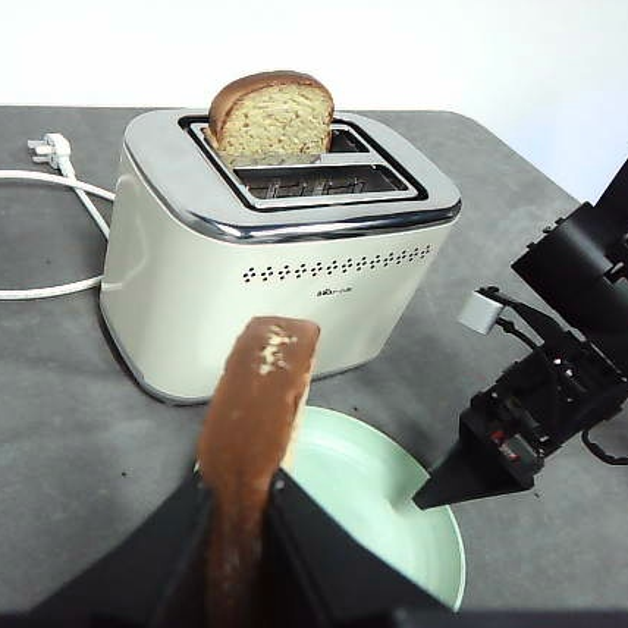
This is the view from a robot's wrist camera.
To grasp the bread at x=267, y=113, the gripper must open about 5.6 cm.
